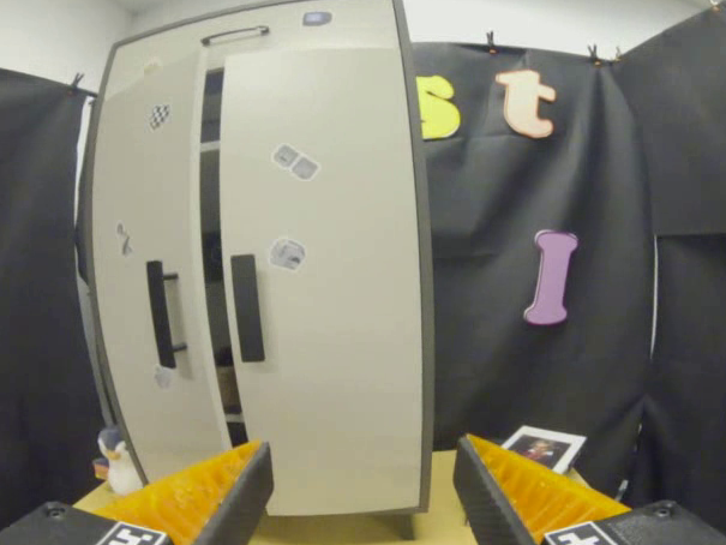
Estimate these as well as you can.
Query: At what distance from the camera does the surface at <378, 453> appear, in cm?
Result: 50.7 cm
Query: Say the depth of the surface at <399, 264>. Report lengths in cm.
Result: 49.0 cm
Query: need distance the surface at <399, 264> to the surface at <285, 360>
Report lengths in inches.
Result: 8.0 in
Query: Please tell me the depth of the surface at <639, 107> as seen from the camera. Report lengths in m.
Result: 0.890 m
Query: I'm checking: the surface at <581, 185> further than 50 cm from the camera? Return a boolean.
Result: True
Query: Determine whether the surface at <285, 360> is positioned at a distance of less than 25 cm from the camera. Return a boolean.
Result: False
